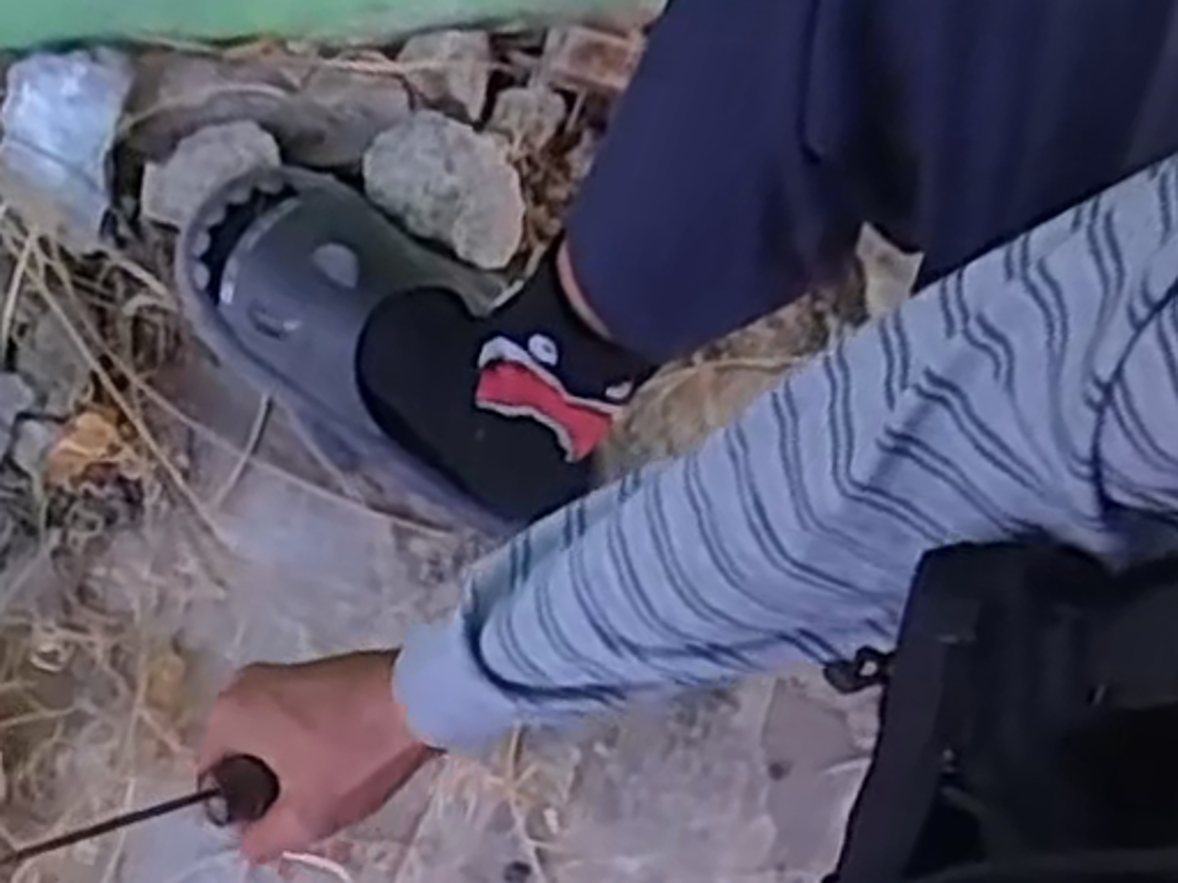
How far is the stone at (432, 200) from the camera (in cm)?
98.0
